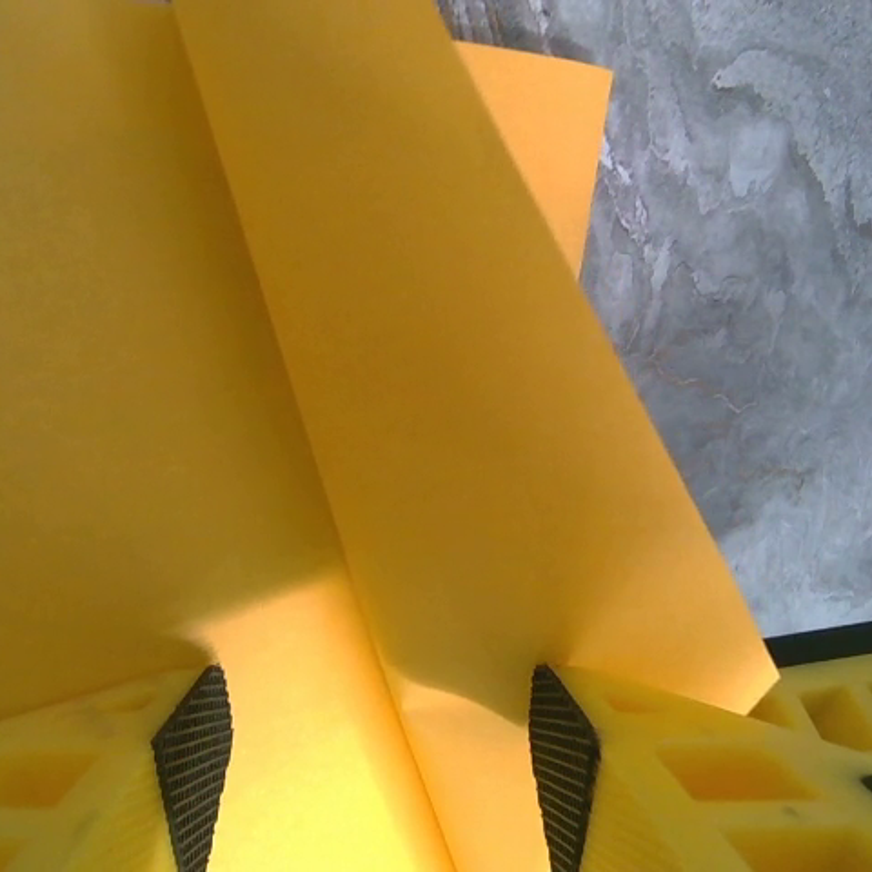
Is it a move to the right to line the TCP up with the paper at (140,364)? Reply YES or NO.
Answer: NO
